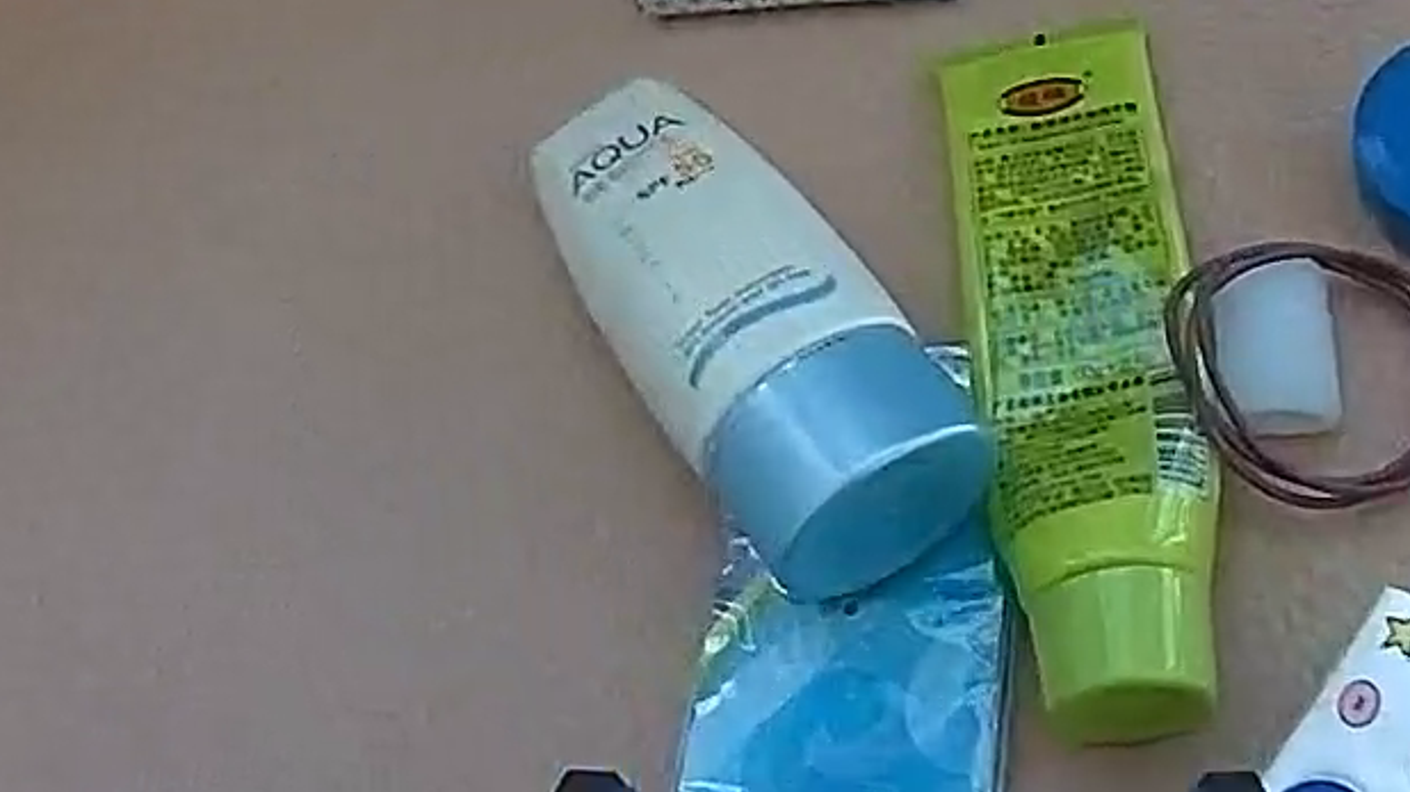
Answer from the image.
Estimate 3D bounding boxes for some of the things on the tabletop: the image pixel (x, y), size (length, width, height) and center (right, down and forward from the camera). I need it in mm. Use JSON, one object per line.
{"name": "blue round lid", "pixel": [854, 457], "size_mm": [41, 32, 36], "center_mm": [27, 14, 239]}
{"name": "green squeeze tube", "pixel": [1071, 227], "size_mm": [147, 42, 26], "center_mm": [65, -11, 240]}

